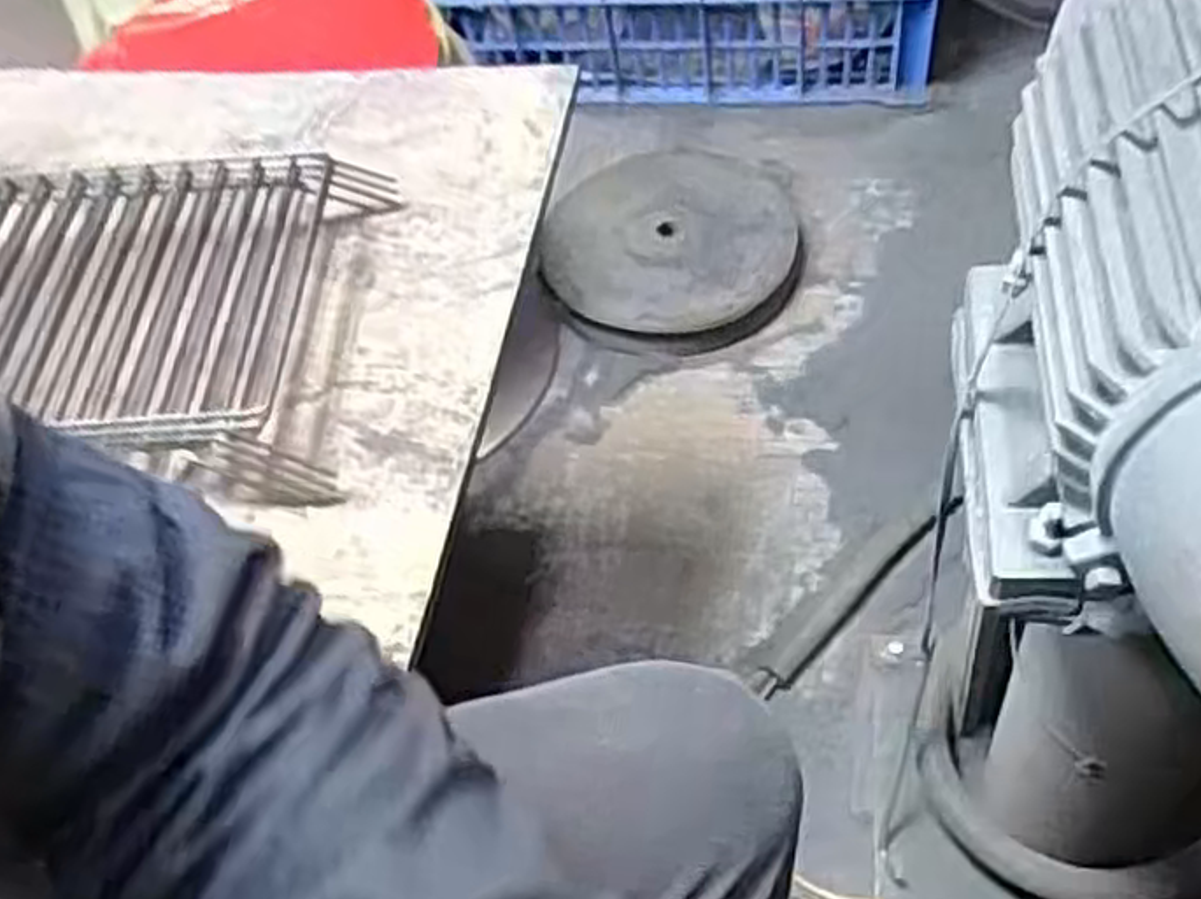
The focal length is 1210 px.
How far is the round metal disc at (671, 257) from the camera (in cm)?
136.8
